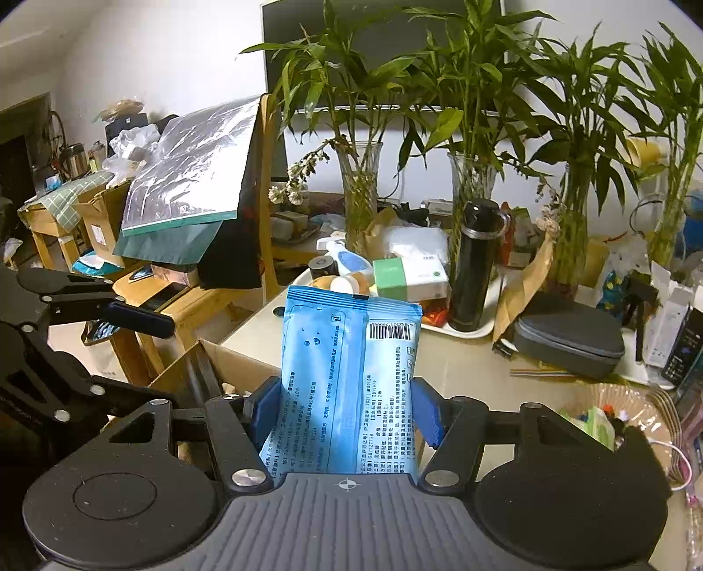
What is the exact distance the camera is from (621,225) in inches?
31.57

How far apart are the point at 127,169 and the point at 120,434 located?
1293 millimetres

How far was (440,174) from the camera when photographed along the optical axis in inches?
44.42

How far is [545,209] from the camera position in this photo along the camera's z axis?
0.446 m

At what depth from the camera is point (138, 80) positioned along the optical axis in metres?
1.444

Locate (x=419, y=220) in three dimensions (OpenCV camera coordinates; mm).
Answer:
(224, -262, 975)

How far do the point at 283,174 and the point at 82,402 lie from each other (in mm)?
1038

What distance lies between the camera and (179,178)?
833 mm

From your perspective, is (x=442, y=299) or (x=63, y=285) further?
(x=442, y=299)

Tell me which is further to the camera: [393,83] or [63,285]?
[393,83]

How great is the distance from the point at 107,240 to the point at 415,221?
1076mm

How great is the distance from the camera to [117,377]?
0.968 meters

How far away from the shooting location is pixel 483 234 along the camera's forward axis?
1.576ft

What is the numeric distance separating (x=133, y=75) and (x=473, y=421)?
253.0 cm

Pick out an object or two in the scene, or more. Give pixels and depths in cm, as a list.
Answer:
- blue wipes pack (347, 378): 14.3 cm

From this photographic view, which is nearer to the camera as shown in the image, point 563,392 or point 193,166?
point 563,392

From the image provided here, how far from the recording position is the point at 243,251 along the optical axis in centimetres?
88.8

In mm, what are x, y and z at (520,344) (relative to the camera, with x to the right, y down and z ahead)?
(291, 65, 495)
